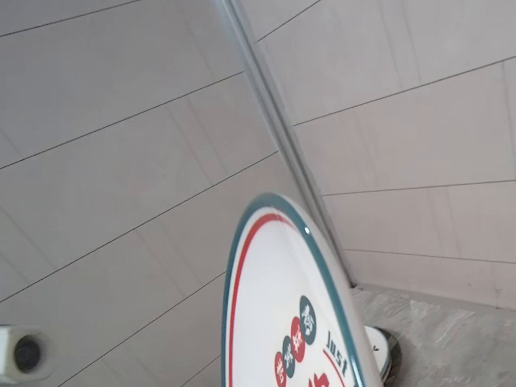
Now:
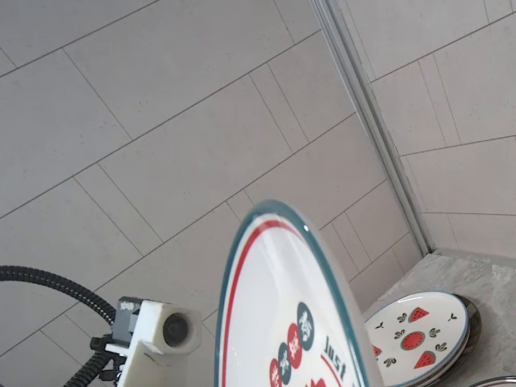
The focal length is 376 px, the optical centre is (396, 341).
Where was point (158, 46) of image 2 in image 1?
[61, 65]
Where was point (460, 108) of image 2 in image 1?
[379, 158]
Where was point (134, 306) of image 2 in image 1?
moved
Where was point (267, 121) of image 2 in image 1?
[184, 152]
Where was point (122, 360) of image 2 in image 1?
moved
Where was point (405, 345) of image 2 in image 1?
hidden
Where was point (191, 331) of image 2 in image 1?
moved
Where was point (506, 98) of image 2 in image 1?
[419, 155]
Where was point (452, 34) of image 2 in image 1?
[371, 95]
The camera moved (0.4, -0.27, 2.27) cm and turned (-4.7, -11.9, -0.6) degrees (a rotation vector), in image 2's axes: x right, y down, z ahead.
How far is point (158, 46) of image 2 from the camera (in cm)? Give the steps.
In image 1: (61, 65)
Lens distortion: small, but non-square pixels can throw off triangulation
Estimated depth ≈ 56.2 cm
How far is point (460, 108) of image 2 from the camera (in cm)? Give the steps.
In image 1: (379, 158)
Lens distortion: small, but non-square pixels can throw off triangulation
Estimated depth ≈ 59.2 cm
